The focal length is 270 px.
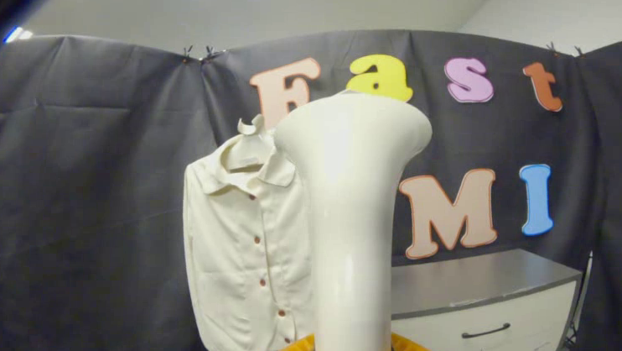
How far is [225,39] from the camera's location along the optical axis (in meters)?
1.157

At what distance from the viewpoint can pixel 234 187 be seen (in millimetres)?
589

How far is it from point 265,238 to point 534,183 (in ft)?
3.172

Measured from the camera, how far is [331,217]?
0.107 meters

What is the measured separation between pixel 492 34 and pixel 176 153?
175.3cm

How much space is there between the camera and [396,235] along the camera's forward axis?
865 mm

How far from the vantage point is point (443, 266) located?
66.5 centimetres

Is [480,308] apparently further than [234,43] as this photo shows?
No

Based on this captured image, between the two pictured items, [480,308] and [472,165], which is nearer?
[480,308]

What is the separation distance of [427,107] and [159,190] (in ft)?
3.092

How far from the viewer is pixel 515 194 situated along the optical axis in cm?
79.7

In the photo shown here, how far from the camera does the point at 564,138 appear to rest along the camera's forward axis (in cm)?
77.4

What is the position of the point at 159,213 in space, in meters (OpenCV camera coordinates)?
(-0.474, 0.112, 0.754)

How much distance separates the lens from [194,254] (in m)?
0.593

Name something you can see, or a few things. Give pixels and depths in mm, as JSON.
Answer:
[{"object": "cabinet", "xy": [485, 323], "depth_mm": 398}, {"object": "steamer", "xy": [351, 257], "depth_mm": 99}, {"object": "shirt", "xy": [242, 264], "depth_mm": 557}]

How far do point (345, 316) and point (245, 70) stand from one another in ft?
3.704

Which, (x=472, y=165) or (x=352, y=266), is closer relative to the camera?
(x=352, y=266)

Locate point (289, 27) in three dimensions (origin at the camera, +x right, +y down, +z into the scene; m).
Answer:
(-0.135, -0.811, 1.126)
